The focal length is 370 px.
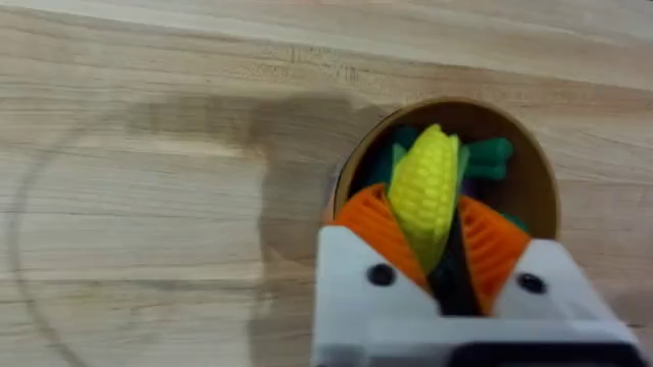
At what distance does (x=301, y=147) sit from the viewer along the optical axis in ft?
0.958

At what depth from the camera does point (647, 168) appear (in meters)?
0.365

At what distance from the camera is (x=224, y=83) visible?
0.279m

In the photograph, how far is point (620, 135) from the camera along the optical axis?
35.8 cm

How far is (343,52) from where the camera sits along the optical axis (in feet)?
0.980

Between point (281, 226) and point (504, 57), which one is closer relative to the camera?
point (281, 226)

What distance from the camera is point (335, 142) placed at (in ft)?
0.977

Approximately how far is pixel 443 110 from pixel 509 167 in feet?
0.196

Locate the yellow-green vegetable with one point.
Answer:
(423,184)

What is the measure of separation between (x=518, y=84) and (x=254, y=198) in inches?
10.02

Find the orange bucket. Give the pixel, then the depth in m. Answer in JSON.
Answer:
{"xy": [535, 168], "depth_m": 0.229}

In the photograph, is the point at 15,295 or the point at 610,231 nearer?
the point at 15,295

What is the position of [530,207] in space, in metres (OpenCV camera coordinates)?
(0.133, 0.013, 0.239)

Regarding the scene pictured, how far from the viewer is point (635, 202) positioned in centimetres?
36.3

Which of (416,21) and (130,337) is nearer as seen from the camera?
(130,337)

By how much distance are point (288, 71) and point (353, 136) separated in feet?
0.236

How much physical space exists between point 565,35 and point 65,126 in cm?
42.4

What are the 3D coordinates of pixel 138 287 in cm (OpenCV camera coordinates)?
(-13.4, 7.3, 26.8)

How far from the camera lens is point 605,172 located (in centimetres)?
35.5
